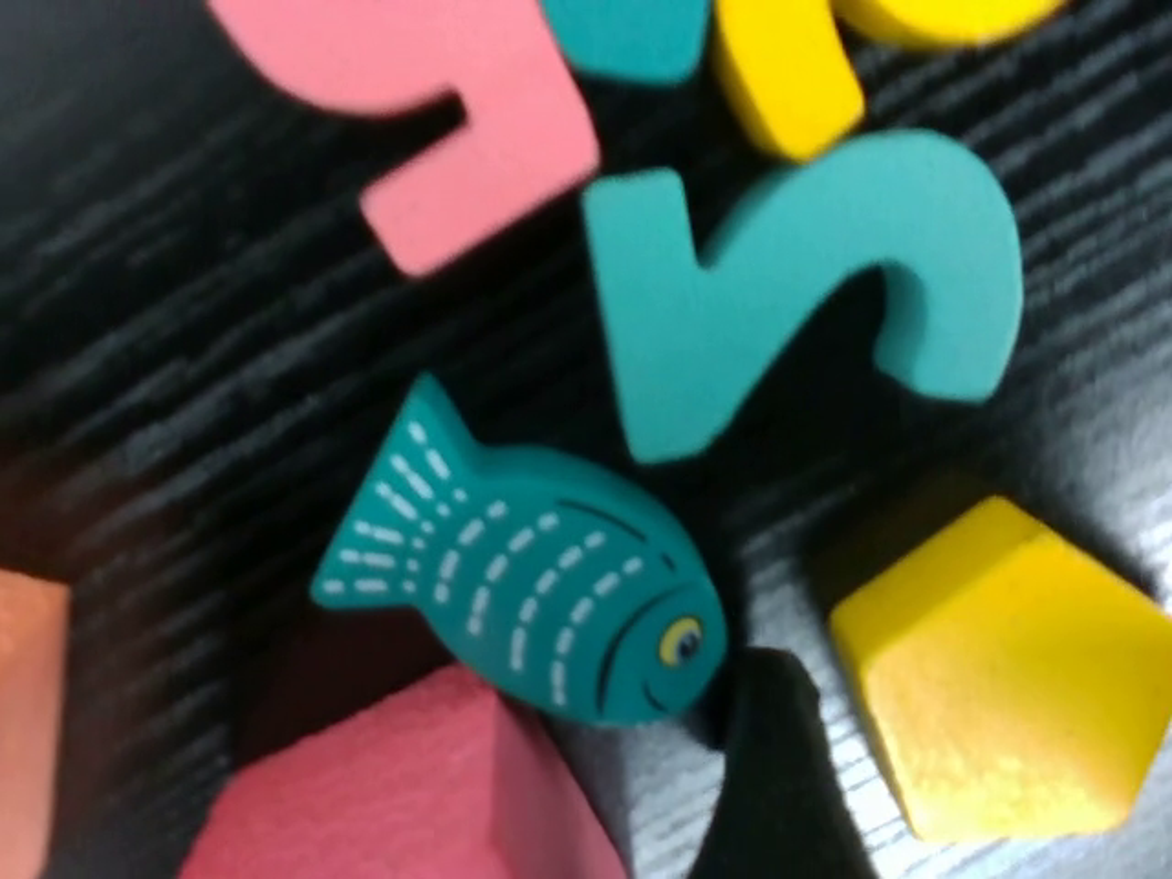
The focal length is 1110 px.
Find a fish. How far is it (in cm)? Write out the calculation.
Position in the image: (559, 581)
Edge pixels: (362, 483), (718, 668)
Apparent size = √((718 − 362)² + (668 − 483)²) = 401 px
Actual size ≈ 4.0 cm
Distance = focal length × actual size / apparent size = 1110 × 4.0 / 401 = 11.1 cm
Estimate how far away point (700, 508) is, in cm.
11.6
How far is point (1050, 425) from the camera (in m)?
0.116
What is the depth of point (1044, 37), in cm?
10.6
